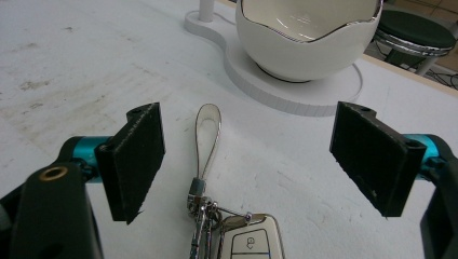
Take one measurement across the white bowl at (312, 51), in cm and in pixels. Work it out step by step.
True size ≈ 11.4 cm
Edges: (241, 41), (369, 41)
Size in pixels = 369 - 241 = 128 px
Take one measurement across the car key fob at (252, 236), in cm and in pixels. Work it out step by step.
True size ≈ 3.3 cm
Edges: (220, 236), (280, 236)
Size in pixels = 280 - 220 = 60 px
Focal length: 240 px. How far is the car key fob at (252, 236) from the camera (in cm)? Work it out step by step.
Depth = focal length · true size / size in pixels = 240 · 3.3 / 60 = 13.2 cm
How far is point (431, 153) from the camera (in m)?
0.08
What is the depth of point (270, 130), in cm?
21.3
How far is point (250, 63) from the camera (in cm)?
26.1
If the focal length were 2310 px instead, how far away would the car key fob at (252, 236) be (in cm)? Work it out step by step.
Depth = focal length · true size / size in pixels = 2310 · 3.3 / 60 = 127.0 cm
